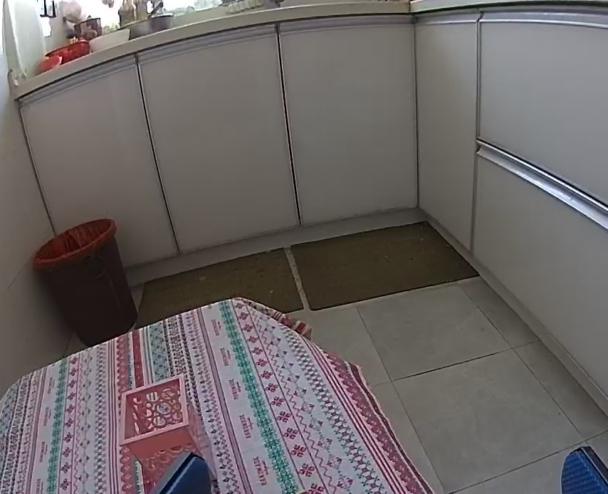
[request] Answer this for the image: the spot at (510,121) closer to the camera than the spot at (460,146)? Reply YES or NO.
[reply] YES
[request] How much further from the camera does the spot at (449,200) appear to be than the spot at (554,146)?
[reply] roughly 20.1 inches
[request] Say which is more distant from the camera: the spot at (603,56) or the spot at (547,245).
[reply] the spot at (547,245)
[request] Depth of the spot at (502,11) from the viewer?
[reply] roughly 29.1 inches
